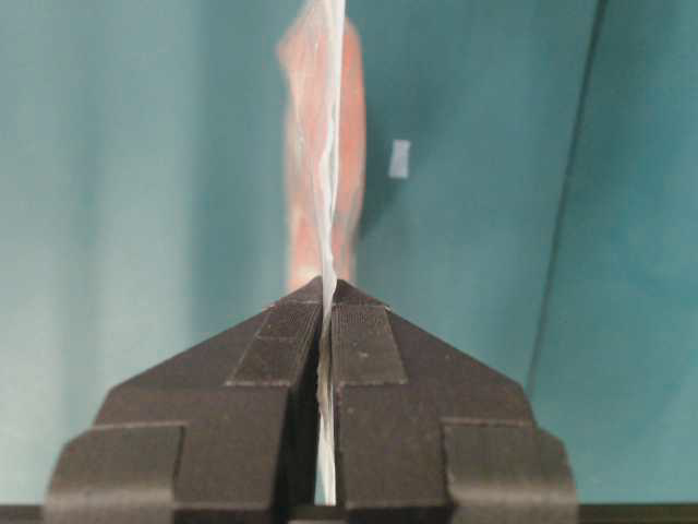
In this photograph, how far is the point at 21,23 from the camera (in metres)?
0.304

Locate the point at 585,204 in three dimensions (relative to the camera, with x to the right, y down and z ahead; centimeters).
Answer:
(12.3, -3.4, 36.2)

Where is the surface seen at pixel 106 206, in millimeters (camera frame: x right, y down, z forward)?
(-113, -31, 337)

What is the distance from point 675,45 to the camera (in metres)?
0.338

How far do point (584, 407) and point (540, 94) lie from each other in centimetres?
18.2

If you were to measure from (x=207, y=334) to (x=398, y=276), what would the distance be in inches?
4.05

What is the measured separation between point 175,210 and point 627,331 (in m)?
0.251

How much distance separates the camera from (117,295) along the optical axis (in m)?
0.353

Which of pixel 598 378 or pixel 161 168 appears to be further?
pixel 598 378

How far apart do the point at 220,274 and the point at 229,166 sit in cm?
5.5

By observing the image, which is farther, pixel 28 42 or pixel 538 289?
pixel 538 289

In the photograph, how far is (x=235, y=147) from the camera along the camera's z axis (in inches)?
13.10

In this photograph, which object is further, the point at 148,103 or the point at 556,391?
the point at 556,391

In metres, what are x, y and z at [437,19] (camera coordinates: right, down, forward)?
(0.042, -0.115, 0.322)

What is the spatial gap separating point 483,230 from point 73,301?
20.9cm

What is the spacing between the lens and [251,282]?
35.8 centimetres

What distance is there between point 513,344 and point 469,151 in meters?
0.111

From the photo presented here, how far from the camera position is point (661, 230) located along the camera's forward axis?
37.2 cm

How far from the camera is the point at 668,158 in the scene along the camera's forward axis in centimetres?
35.8

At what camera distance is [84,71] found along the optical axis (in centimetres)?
31.4

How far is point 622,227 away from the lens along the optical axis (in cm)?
36.9
